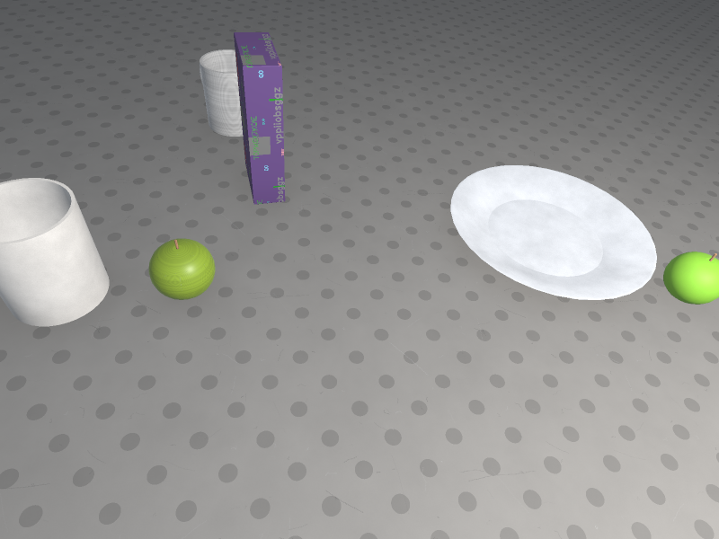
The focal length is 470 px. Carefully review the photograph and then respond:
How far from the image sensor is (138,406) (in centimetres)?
40.1

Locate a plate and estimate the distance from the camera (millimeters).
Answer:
(554, 232), 613 millimeters

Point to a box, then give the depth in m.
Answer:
[261, 114], 0.517 m

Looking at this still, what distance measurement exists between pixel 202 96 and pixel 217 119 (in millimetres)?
125

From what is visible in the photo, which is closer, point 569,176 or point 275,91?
point 275,91

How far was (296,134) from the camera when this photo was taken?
2.387ft

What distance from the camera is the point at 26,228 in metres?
0.460

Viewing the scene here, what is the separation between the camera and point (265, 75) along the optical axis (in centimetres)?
48.8

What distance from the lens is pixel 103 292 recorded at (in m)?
0.475

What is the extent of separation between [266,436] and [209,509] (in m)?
0.067

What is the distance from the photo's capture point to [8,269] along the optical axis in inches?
15.39

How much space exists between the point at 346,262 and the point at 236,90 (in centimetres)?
30.9

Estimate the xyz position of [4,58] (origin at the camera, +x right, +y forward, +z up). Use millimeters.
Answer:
(-606, 808, 360)

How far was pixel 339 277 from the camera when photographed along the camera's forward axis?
1.730 feet

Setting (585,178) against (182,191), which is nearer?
(182,191)

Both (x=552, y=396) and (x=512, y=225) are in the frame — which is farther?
(x=512, y=225)

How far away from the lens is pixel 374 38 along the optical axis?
3.390 feet

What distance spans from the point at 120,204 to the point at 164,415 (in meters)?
0.299

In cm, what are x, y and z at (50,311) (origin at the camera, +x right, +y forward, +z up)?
(-28.4, 43.5, -3.8)
